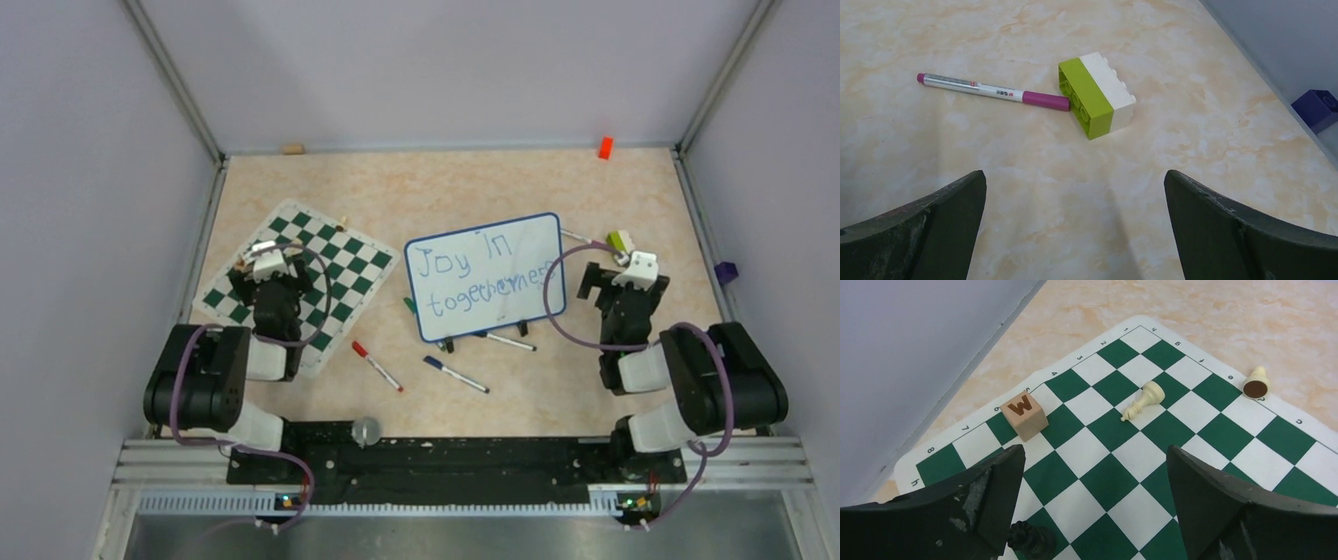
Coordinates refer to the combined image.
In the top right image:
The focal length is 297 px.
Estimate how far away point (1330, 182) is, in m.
0.236
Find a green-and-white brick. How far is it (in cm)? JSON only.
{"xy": [1096, 95], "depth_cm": 23.4}
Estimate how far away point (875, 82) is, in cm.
27.1
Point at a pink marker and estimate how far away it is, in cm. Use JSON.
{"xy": [993, 91], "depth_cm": 26.0}
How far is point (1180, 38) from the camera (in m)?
0.327
